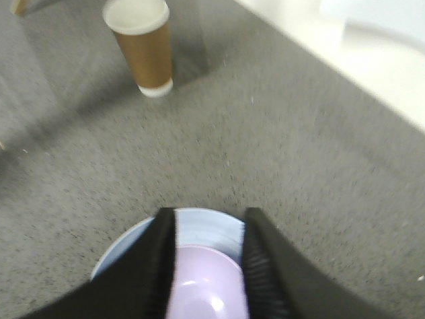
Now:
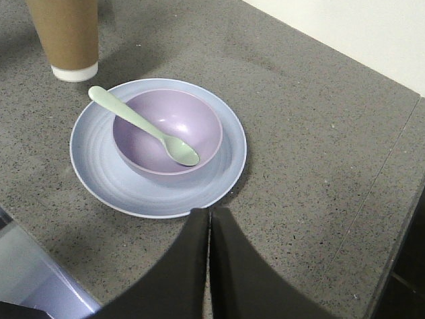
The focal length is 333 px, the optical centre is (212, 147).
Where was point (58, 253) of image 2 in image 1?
out of view
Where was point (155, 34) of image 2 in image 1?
[223, 138]
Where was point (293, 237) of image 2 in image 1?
out of view
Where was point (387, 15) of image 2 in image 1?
out of view
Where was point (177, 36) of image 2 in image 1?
[249, 142]
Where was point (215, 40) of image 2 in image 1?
[295, 151]
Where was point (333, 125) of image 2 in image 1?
out of view
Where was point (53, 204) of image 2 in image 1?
out of view
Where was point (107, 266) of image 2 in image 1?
out of view
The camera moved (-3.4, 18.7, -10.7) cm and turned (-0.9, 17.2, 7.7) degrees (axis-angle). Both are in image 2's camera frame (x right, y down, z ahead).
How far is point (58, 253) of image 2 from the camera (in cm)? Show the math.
Same point in image 1: out of view, so can't triangulate
Depth: about 34.7 cm
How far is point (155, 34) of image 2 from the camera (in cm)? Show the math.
Same point in image 1: (223, 138)
Lens distortion: small
Corrected for the turn = (223, 138) rotated by (0.9, -17.2, -7.7) degrees = (119, 138)
Disparity in y = 138 - 34 = 104 px
Pixels from centre = 138 - 147 = -9 px
Depth = (focal length * move down - pixels from centre * move ahead) / disparity = (333 * 18.7 - (-9) * (-10.7)) / 104 = (6227.1 - 96.3) / 104 = 6130.8 / 104 = 59.0 cm
